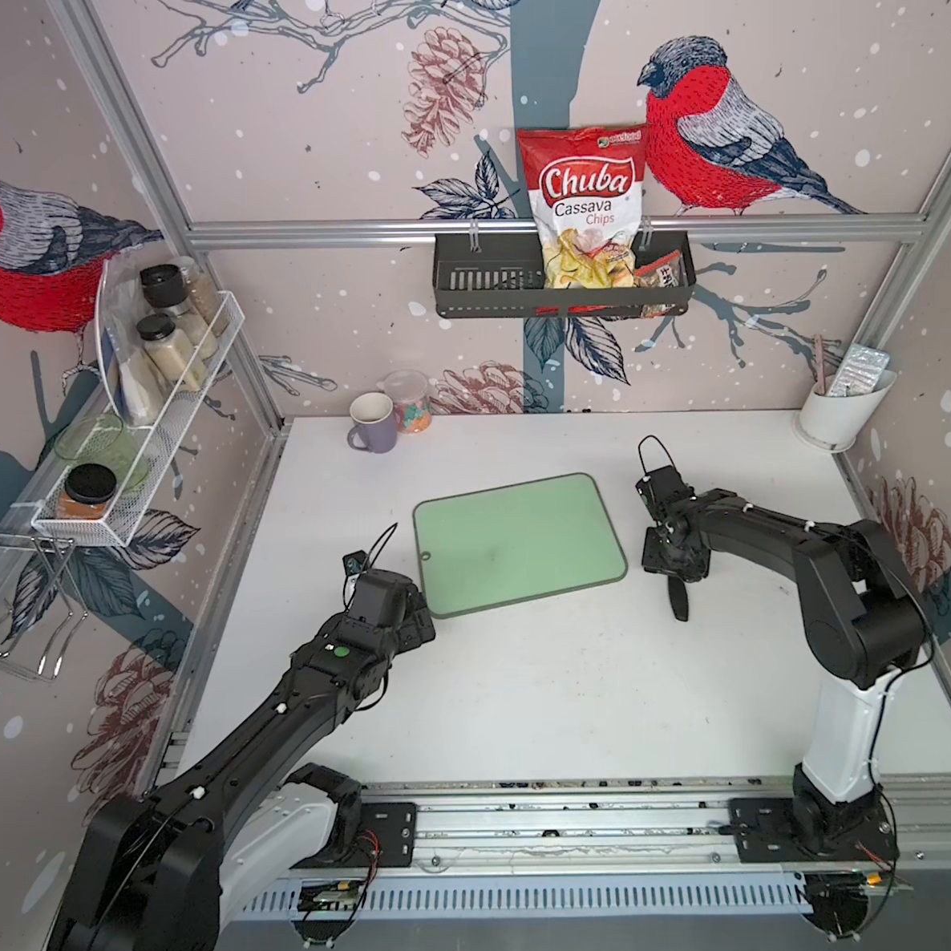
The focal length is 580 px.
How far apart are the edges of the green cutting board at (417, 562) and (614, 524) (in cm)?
35.6
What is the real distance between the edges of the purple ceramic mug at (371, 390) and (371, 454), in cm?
12.5
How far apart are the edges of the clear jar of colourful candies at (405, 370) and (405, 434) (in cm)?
13.0
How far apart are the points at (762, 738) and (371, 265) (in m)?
0.977
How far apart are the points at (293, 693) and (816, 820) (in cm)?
58.4
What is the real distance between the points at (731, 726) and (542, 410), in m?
0.703
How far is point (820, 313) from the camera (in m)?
1.114
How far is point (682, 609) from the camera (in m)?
0.933
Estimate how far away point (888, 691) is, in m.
0.552
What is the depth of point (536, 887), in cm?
71.0
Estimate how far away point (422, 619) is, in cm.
80.5
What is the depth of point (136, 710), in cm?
84.6
